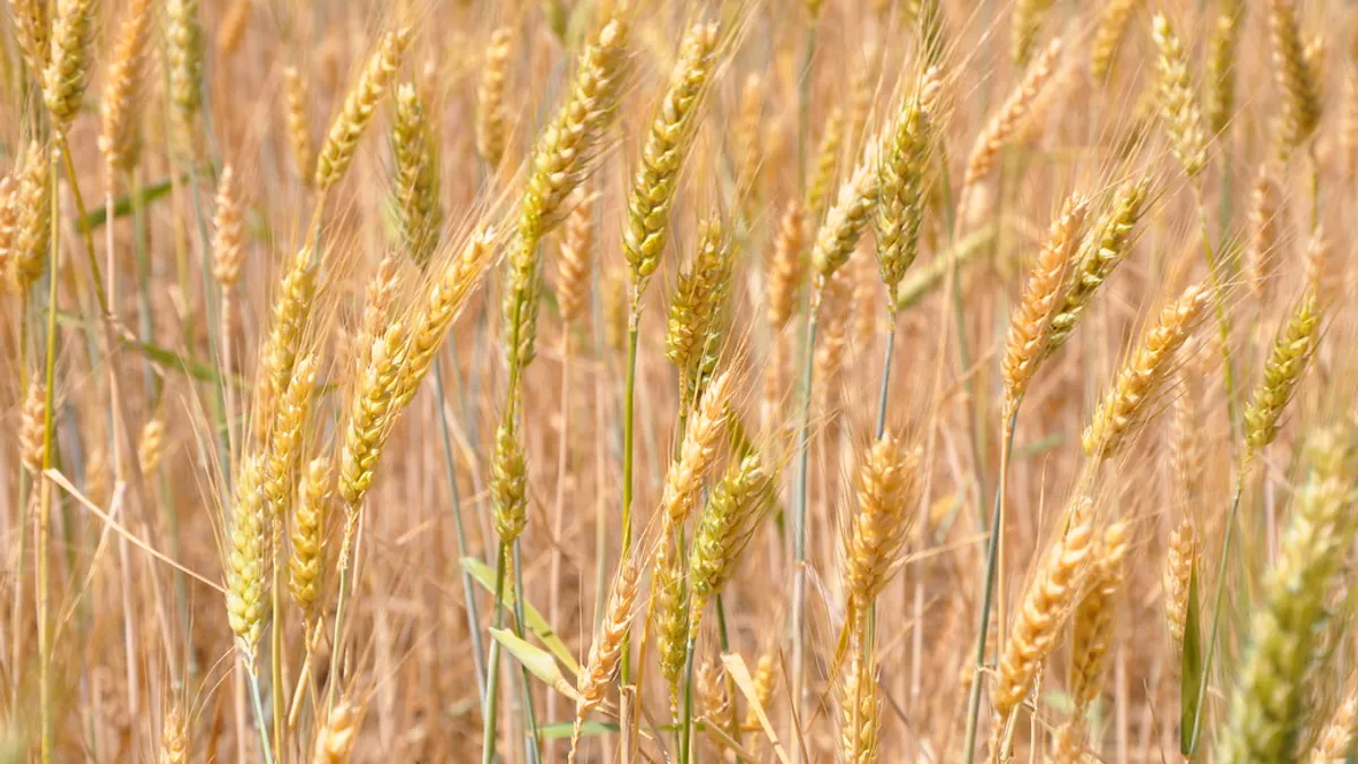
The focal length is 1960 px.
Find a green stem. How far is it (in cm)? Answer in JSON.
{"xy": [800, 513], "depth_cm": 73.7}
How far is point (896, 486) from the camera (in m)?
0.628
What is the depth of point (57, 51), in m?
0.723
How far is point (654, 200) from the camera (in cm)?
66.5
